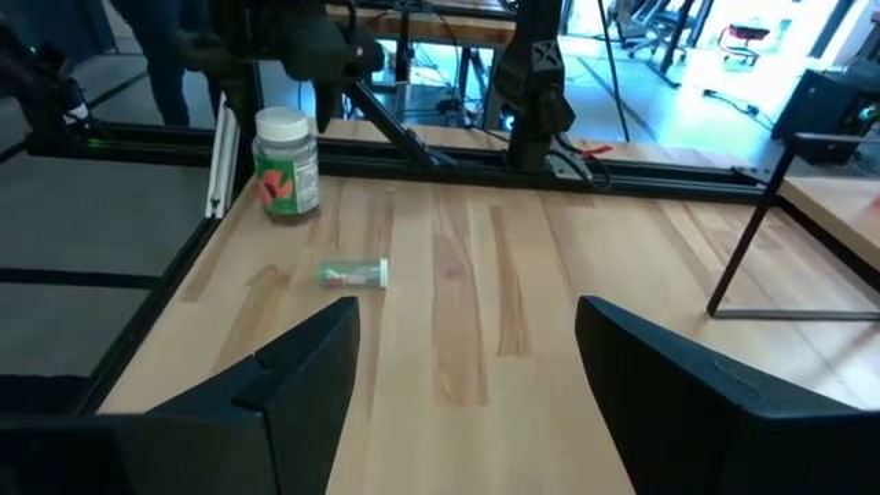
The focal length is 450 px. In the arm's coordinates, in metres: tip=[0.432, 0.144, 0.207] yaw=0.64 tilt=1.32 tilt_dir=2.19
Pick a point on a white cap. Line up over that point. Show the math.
White cap: pixel (282, 123)
Spot straight below the gripper: below the picture
Offset right in the picture ≈ -0.156 m
Offset up in the picture ≈ 0.342 m
Picture right, in the arm's axes = (cos(yaw), sin(yaw)) = (cos(0.64), sin(0.64)) = (0.802, 0.597)
Picture up, in the arm's axes = (-sin(yaw), cos(yaw)) = (-0.597, 0.802)
Move = offset right * picture right + offset up * picture up = -0.156 * (0.802, 0.597) + 0.342 * (-0.597, 0.802) = (-0.329, 0.181) m
Goal = tip + move = (0.432, 0.144) + (-0.329, 0.181) = (0.103, 0.325) m
Distance to move = sqrt((-0.329)^2 + 0.181^2) = 0.376 m
Lined up before the move (within 0.02 m)? 0.376 >= 0.02, so no
